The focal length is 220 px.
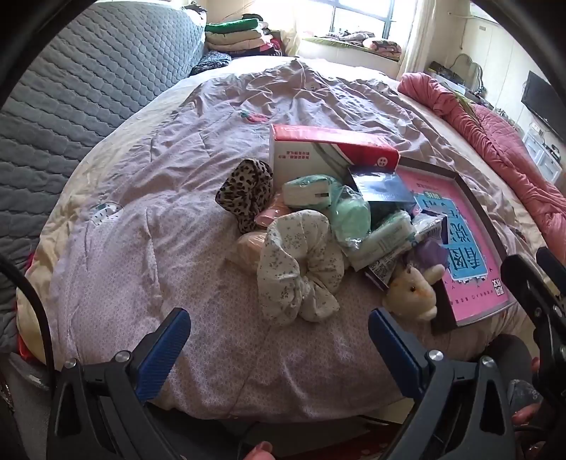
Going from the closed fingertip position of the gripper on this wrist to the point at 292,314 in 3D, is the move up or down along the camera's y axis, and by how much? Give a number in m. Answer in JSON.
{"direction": "down", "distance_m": 0.022}

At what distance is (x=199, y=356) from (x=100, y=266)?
0.169m

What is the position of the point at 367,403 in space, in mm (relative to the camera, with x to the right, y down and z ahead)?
(93, 167, 175)

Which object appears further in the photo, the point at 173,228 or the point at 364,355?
the point at 173,228

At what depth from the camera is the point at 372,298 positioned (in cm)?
21.2

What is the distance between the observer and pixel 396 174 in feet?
0.825

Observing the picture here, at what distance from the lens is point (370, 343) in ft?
0.613

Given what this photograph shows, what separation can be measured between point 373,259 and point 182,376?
0.721ft

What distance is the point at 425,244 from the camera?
0.189 meters

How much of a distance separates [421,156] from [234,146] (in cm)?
40.7

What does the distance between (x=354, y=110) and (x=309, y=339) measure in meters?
0.625

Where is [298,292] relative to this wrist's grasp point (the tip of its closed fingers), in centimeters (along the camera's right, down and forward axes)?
(1.4, 0.2, 4.6)

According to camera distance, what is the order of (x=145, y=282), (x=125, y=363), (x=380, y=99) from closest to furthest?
(x=125, y=363)
(x=145, y=282)
(x=380, y=99)

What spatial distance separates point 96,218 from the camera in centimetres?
23.5

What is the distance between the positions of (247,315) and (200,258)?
0.082 meters

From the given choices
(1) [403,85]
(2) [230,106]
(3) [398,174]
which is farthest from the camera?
(1) [403,85]

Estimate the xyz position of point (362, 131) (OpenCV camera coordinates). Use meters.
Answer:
(0.200, -0.284, 0.453)

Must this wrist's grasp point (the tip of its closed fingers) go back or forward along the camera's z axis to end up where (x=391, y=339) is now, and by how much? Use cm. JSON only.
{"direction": "back", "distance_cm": 5.0}

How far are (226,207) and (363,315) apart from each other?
181 millimetres

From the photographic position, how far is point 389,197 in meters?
0.223

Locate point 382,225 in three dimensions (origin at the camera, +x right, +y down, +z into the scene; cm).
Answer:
(10.3, -2.2, 20.3)

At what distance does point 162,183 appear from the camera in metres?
0.292

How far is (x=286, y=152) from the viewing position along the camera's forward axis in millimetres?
247

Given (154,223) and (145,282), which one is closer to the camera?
(145,282)

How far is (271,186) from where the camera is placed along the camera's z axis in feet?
0.900

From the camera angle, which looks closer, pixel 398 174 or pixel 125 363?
pixel 125 363

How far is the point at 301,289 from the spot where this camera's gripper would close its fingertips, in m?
0.052
